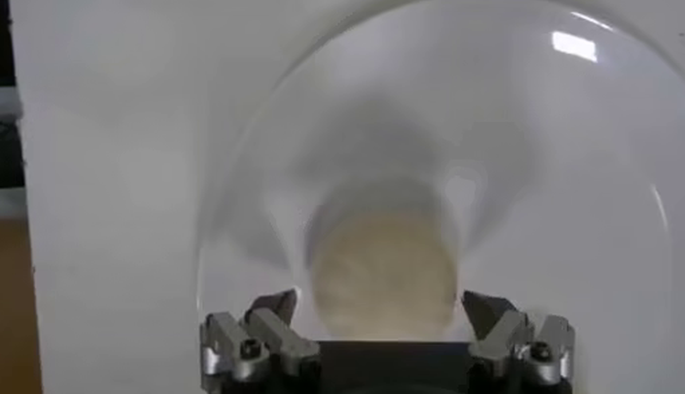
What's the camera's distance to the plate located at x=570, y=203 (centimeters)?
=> About 25.8 cm
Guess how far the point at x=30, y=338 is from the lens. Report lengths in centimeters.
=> About 102.8 cm
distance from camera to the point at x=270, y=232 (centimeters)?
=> About 24.6 cm
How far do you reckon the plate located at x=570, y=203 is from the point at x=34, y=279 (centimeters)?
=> About 31.5 cm
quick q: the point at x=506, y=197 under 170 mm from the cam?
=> No
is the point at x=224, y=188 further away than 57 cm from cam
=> No
